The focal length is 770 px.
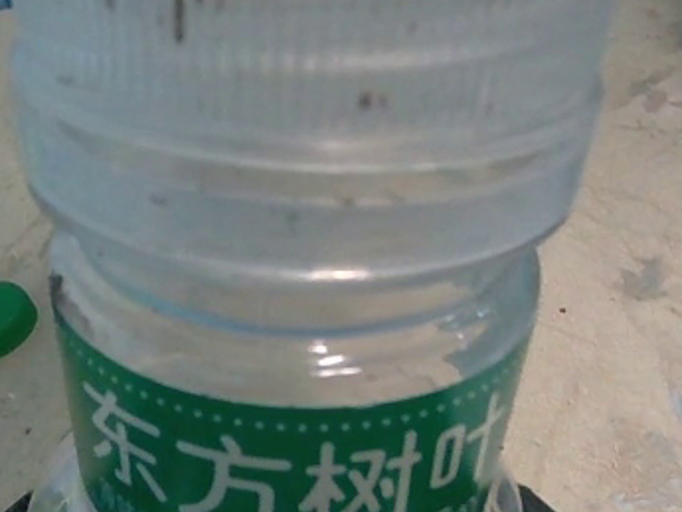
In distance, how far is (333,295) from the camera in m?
0.043

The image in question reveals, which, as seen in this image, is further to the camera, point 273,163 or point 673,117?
point 673,117

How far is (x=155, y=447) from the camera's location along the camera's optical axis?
50mm

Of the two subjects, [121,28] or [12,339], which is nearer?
[121,28]

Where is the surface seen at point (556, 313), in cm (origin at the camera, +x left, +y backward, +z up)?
(-7.2, -26.7, -1.9)

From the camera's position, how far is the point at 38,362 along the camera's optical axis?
0.292m

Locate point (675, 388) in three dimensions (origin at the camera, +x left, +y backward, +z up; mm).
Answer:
(-98, -236, -39)

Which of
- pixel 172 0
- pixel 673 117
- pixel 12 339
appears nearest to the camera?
pixel 172 0

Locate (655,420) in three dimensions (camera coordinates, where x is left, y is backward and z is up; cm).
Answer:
(-8.9, -22.8, -4.7)

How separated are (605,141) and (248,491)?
0.318 m

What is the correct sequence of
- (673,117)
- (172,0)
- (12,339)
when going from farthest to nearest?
(673,117)
(12,339)
(172,0)

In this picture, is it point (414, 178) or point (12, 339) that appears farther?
point (12, 339)

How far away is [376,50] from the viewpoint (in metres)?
0.038

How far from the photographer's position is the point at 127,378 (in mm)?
48

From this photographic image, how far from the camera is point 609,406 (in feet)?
0.771

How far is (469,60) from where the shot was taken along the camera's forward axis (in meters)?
0.039

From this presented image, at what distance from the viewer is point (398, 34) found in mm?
38

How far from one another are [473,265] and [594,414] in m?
0.204

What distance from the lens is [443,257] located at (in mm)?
44

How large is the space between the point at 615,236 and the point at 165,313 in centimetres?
27.0

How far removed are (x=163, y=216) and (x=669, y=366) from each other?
0.231 m
